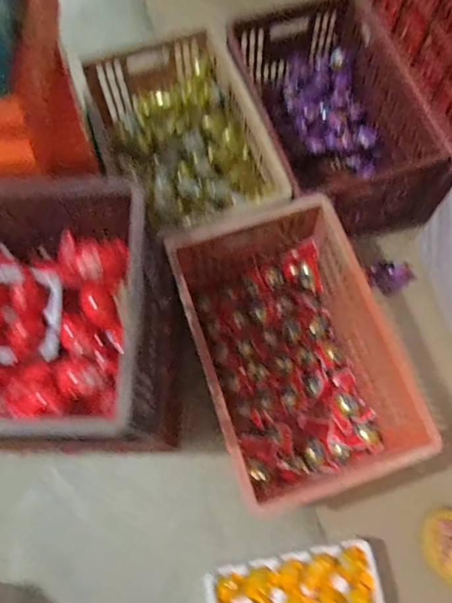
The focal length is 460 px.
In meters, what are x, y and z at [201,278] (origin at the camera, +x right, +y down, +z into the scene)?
(-0.052, -0.047, 0.966)

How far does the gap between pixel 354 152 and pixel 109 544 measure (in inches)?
38.53

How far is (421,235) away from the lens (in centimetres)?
101.8

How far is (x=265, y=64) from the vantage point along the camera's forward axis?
1.088 metres

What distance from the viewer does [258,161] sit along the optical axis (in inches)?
37.31

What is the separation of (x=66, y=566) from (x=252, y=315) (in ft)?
1.941

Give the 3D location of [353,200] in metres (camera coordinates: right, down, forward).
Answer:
(0.287, -0.226, 1.042)

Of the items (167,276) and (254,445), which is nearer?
(167,276)

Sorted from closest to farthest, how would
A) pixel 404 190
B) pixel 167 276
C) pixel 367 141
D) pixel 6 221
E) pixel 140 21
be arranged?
pixel 6 221, pixel 167 276, pixel 404 190, pixel 367 141, pixel 140 21

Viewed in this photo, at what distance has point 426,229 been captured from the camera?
100.1 centimetres

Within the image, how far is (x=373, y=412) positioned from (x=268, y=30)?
2.819 feet

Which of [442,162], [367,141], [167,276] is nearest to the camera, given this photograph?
[167,276]

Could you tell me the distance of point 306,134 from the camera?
1.125m

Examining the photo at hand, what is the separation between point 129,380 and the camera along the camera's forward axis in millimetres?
509

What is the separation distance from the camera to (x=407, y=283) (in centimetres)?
102.8

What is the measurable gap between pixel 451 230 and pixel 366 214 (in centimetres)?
20.0

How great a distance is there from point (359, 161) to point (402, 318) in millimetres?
378

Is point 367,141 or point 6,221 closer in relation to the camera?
point 6,221

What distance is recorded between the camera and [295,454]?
0.886 m

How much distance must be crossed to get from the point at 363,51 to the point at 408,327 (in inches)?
24.14

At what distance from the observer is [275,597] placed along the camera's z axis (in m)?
0.813

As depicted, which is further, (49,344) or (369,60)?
(369,60)

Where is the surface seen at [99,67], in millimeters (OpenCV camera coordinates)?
(-264, -486, 963)
